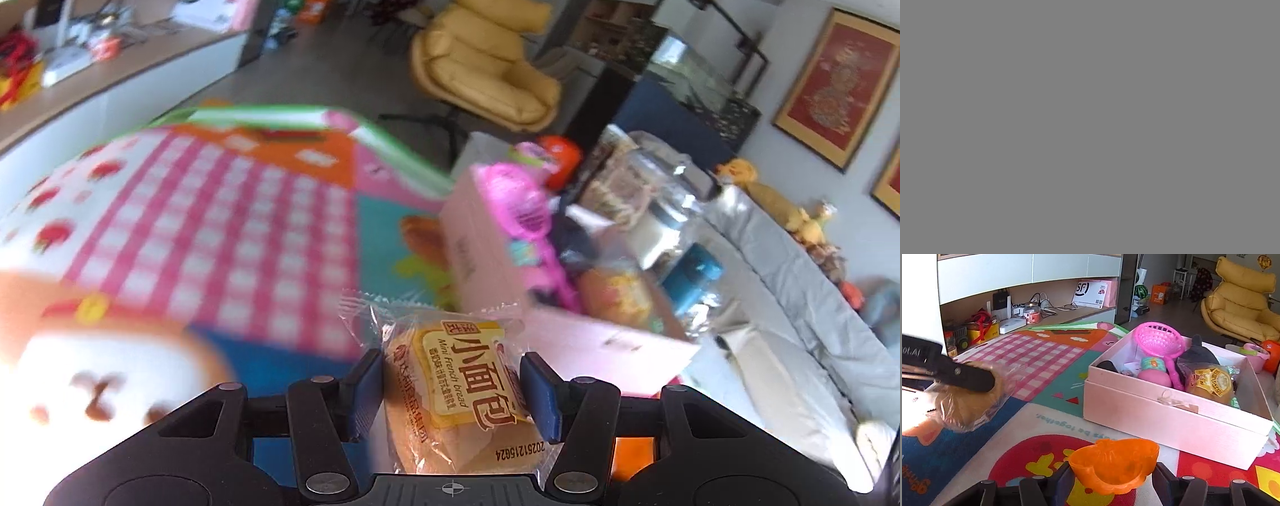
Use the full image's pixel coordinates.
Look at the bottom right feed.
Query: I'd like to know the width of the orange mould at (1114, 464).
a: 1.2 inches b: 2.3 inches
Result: a
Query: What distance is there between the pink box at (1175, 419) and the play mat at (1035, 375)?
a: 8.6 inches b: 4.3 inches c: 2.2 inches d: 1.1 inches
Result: a
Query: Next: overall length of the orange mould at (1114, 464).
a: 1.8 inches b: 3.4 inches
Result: a
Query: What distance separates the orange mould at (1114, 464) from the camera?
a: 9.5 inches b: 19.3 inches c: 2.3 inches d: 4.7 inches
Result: d
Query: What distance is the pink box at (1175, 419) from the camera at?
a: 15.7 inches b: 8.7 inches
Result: b
